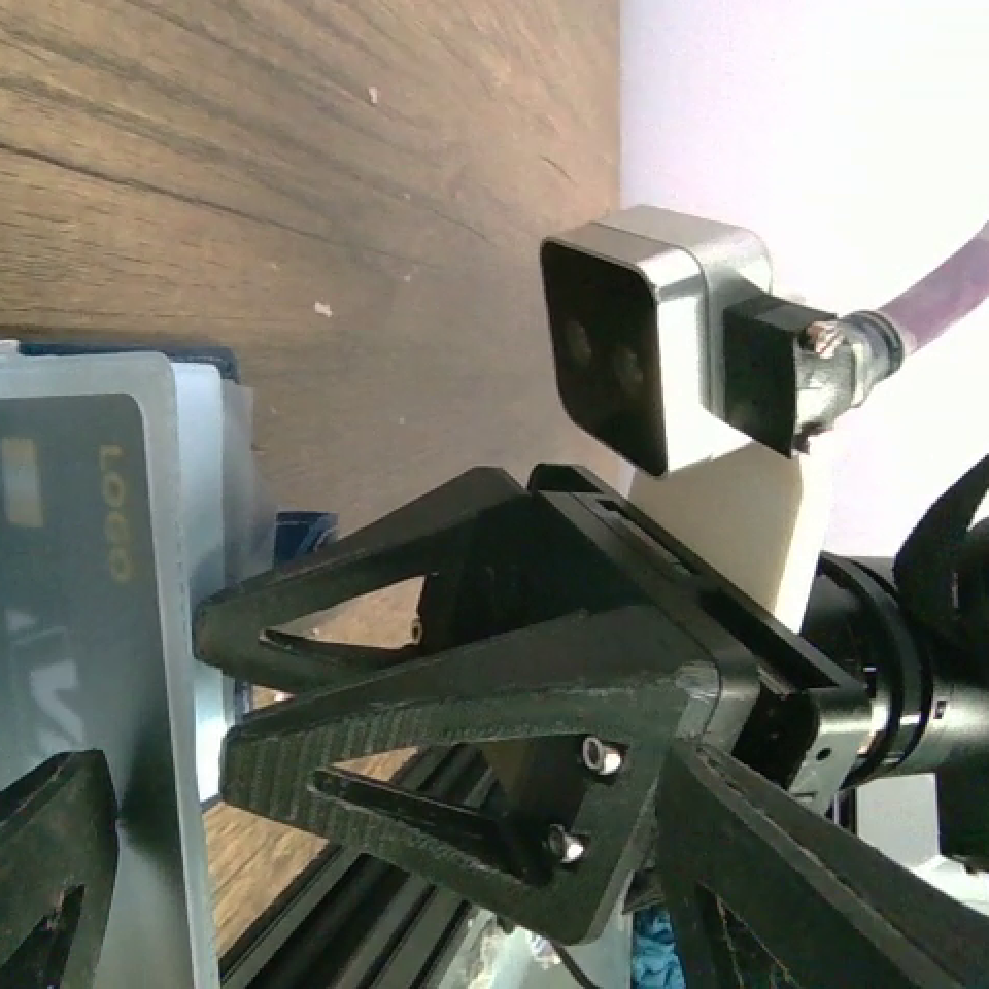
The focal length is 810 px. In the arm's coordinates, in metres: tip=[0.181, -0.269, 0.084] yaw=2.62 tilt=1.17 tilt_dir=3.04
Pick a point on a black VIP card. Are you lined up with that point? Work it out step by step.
Black VIP card: pixel (40, 479)
Spot straight below the gripper: (16, 726)
Gap right in the picture ≈ -0.010 m (measured in the arm's xy plane; from this camera angle, the point appears right of the landing spot)
Gap up in the picture ≈ 0.038 m
Picture right, in the arm's axes = (cos(yaw), sin(yaw)) = (cos(2.62), sin(2.62)) = (-0.867, 0.498)
Picture up, in the arm's axes = (-sin(yaw), cos(yaw)) = (-0.498, -0.867)
Move = gap right × picture right + gap up × picture up = -0.010 × (-0.867, 0.498) + 0.038 × (-0.498, -0.867) = (-0.010, -0.038) m
Target = tip + move = (0.181, -0.269) + (-0.010, -0.038) = (0.171, -0.307) m
Length of the move = √((-0.010)² + (-0.038)²) = 0.039 m
Lined up (within 0.02 m)? 0.039 ≥ 0.02, so no
